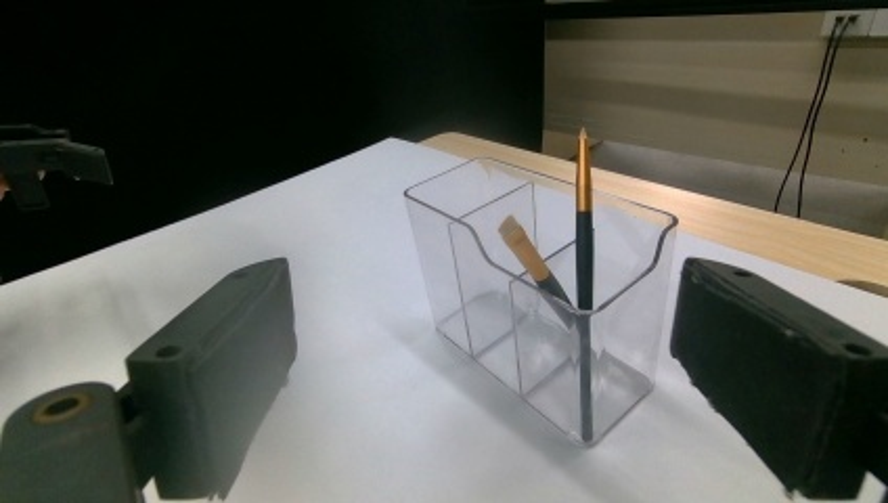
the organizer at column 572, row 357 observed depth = 18.7 cm
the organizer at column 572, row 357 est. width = 13.0 cm
